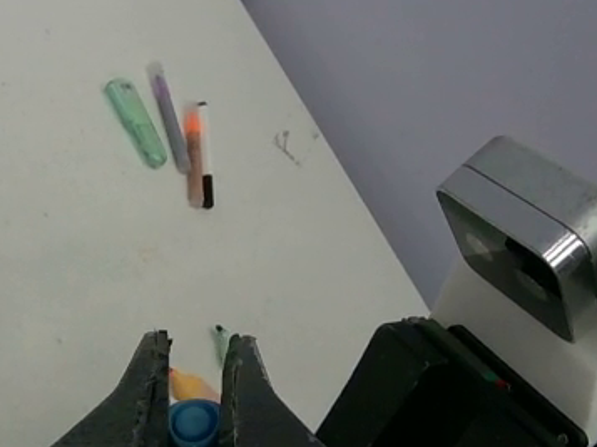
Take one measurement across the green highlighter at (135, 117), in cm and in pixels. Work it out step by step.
Actual size ≈ 8.6 cm
Edges: (113, 78), (162, 165)
Size in the image = √((162 − 113)² + (165 − 78)²) = 100 px
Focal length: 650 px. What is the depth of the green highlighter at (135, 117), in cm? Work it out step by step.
Depth = focal length × actual size ÷ size in the image = 650 × 8.6 ÷ 100 = 55.9 cm
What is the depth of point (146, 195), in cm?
53.2
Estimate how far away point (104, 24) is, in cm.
60.8
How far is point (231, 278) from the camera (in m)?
0.553
